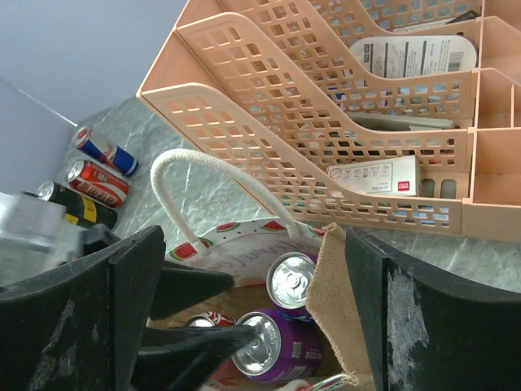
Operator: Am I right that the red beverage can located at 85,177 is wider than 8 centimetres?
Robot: no
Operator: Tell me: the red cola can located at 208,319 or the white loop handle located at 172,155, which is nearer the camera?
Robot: Of the two, the red cola can located at 208,319 and the white loop handle located at 172,155, the one nearest the camera is the white loop handle.
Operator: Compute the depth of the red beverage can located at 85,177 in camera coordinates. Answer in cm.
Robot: The distance between the lens and the red beverage can located at 85,177 is 60.6 centimetres.
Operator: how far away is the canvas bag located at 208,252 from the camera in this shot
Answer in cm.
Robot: Along the camera's viewing axis, the canvas bag located at 208,252 is 35.5 centimetres out.
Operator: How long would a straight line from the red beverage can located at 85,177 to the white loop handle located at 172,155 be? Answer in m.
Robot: From the red beverage can located at 85,177 to the white loop handle located at 172,155 it is 0.452 metres.
